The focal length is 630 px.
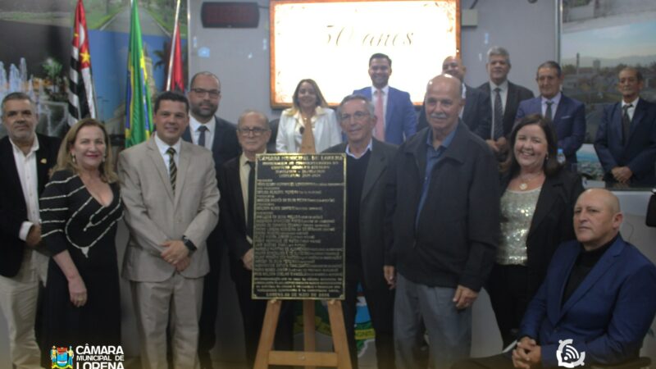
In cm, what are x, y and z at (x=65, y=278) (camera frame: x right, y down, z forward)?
(-131, 47, 315)

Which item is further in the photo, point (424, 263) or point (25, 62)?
point (25, 62)

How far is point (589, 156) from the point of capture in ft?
19.6

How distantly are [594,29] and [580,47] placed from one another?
8.4 inches

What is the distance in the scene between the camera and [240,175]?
3.63 metres

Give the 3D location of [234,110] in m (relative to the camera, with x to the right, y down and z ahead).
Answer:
(-1.00, -0.80, 6.82)

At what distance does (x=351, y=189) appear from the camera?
3451 mm

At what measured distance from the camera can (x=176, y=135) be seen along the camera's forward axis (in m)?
3.46

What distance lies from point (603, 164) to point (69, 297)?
402cm

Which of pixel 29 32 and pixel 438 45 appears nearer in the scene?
pixel 29 32

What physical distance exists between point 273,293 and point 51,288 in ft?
3.64

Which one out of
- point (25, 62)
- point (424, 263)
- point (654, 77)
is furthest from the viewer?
point (654, 77)

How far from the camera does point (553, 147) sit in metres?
3.13

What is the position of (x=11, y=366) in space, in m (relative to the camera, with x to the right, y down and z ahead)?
(-1.99, 1.15, 3.98)

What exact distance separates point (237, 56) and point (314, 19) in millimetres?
913

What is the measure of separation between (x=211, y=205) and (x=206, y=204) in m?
0.03

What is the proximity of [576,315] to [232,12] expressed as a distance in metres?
5.14

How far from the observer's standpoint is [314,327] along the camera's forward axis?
11.0 ft

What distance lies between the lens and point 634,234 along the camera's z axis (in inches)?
137

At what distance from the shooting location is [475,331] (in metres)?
3.82

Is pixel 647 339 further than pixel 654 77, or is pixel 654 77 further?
pixel 654 77

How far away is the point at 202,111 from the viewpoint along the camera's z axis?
14.1 feet

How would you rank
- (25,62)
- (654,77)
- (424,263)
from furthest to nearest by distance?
1. (654,77)
2. (25,62)
3. (424,263)
